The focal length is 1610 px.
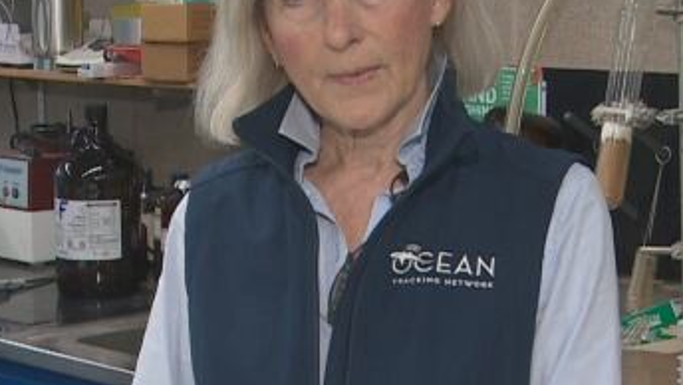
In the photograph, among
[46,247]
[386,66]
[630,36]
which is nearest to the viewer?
[386,66]

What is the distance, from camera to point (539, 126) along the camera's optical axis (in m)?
2.47

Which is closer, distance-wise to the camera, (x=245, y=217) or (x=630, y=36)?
(x=245, y=217)

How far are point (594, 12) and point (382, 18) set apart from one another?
1.42 m

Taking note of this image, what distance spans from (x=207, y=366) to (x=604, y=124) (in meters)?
0.96

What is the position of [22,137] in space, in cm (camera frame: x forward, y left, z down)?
(339, 67, -12)

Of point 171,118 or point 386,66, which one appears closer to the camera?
point 386,66

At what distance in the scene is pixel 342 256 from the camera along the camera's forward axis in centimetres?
145

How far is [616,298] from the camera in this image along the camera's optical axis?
1385 mm

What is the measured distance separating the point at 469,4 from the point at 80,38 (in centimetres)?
199

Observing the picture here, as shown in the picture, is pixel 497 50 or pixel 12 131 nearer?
pixel 497 50

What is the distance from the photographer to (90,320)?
9.44ft

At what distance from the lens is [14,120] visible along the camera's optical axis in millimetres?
3810

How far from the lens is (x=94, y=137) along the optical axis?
124 inches

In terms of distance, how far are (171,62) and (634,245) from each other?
92cm

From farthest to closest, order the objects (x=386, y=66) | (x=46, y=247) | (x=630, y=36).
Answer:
(x=46, y=247)
(x=630, y=36)
(x=386, y=66)

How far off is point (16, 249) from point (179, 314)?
1945mm

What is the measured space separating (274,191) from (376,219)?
0.10 meters

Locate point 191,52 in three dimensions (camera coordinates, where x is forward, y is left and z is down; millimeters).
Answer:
(2980, 278, -259)

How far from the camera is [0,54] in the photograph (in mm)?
3427

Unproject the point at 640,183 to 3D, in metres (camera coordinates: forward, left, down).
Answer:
(2.67, -0.49, -0.01)

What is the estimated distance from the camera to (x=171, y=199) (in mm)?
3115

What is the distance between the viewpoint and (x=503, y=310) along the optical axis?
135cm
